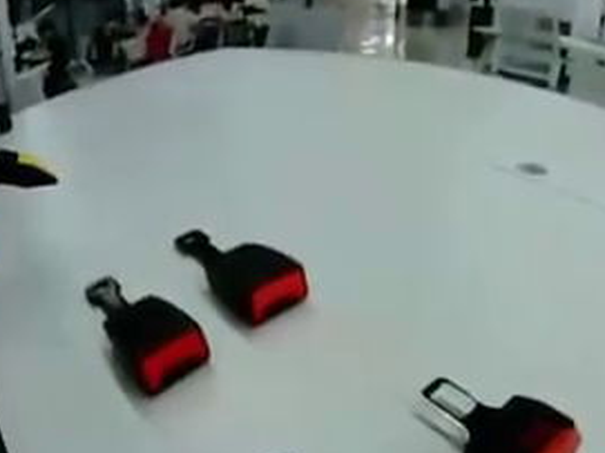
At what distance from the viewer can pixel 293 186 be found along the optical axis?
544 mm

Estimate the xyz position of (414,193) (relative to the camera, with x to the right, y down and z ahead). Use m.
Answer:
(0.121, -0.038, 0.512)

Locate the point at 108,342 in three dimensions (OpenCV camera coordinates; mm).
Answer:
(-148, 80, 330)

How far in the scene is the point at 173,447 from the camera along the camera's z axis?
243 millimetres

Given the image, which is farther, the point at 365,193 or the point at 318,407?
the point at 365,193

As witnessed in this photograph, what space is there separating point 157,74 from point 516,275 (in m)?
1.404

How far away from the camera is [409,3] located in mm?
5532

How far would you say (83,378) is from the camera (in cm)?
29.8

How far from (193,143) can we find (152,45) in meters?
4.748

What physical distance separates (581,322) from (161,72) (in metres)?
1.502

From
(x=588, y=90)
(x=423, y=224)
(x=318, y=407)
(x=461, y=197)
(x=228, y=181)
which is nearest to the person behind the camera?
(x=318, y=407)

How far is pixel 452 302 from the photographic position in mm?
338

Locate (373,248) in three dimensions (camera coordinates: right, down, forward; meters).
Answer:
(0.062, 0.019, 0.413)

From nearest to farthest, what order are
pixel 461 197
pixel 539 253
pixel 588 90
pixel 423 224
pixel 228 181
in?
1. pixel 539 253
2. pixel 423 224
3. pixel 461 197
4. pixel 228 181
5. pixel 588 90

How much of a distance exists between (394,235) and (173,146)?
43.8cm

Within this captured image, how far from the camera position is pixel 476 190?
1.682 ft

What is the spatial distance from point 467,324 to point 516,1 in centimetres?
536.6

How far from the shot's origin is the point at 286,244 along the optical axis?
428 mm

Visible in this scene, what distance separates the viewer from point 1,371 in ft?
1.019

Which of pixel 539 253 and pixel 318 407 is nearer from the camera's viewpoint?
pixel 318 407

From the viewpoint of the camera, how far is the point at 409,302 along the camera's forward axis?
34.2 centimetres

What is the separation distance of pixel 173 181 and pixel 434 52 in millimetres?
4745

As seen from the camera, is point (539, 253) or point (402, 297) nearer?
point (402, 297)
